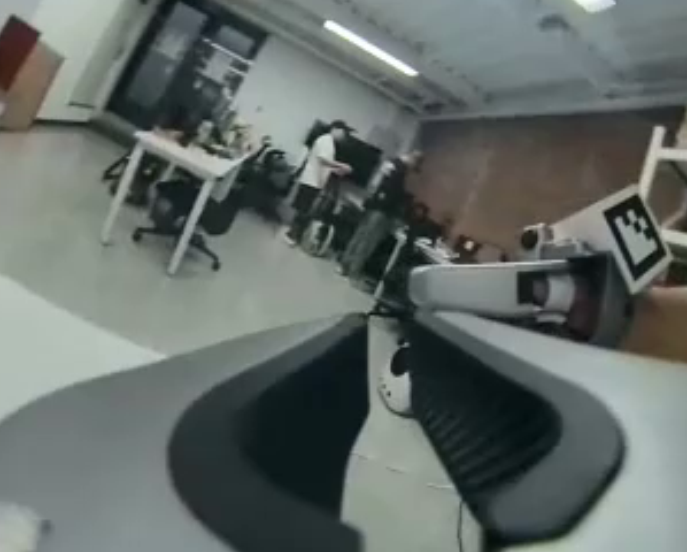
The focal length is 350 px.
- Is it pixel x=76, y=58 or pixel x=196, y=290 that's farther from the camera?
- pixel x=76, y=58
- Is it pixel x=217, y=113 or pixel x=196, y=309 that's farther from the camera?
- pixel x=217, y=113
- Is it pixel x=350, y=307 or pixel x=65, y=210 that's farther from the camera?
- pixel x=350, y=307
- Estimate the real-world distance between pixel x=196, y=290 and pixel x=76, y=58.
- 3.35 m
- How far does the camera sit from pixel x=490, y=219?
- 3.39 m
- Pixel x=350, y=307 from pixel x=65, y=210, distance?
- 2.42 m
